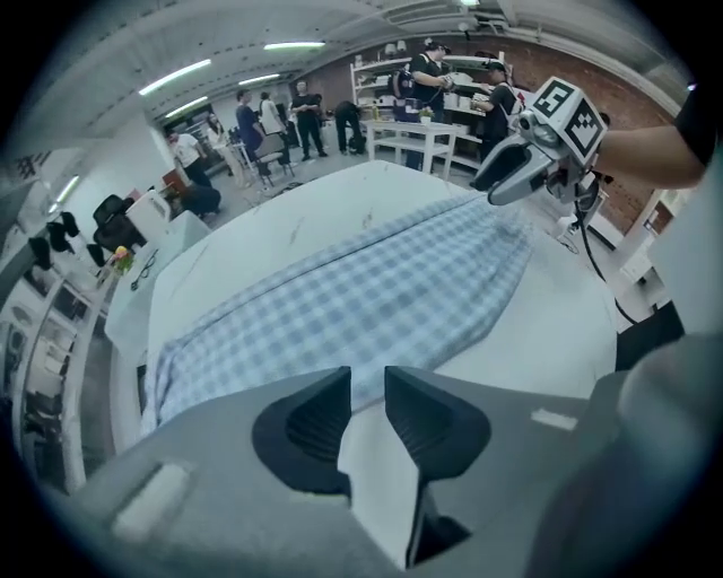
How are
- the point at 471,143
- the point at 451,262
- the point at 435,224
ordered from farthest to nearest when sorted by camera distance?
the point at 471,143, the point at 435,224, the point at 451,262

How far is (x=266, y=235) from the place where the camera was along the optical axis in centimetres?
27.4

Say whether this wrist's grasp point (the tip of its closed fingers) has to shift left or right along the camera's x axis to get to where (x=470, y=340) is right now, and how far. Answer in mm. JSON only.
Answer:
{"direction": "right", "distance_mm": 88}

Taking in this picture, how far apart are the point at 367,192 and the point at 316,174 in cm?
282.8

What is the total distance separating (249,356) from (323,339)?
84 millimetres

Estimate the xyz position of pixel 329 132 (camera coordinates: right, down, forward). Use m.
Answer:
(-0.899, -3.802, 3.418)

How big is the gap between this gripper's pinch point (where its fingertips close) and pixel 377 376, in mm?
40

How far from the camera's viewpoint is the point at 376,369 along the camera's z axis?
141 millimetres

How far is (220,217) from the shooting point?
2.015 meters

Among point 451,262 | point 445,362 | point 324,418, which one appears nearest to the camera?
point 324,418

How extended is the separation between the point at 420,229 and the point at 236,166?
148.21 inches

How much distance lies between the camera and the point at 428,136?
42.54 inches

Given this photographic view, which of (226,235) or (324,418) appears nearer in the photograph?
(324,418)

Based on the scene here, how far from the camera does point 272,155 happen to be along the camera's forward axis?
2.173 m

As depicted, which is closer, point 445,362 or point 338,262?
point 445,362

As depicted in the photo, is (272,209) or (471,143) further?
(471,143)

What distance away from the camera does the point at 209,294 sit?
0.675 feet

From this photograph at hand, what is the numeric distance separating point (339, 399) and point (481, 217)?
0.329 meters

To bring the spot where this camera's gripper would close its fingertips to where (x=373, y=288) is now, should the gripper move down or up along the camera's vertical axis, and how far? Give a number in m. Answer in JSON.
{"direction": "up", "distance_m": 0.048}

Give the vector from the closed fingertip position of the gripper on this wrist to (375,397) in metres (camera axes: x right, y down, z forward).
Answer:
(0.001, 0.044, 0.018)

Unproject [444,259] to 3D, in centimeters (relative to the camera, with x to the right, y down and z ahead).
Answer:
(9.7, -2.9, 19.5)

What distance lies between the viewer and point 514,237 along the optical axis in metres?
0.220

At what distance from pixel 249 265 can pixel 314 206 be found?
171 millimetres

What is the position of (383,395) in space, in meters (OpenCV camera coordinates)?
(0.016, 0.095, 0.128)

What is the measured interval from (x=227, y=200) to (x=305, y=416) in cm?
369.0

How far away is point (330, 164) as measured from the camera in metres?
2.797

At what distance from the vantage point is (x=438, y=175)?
2.100 metres
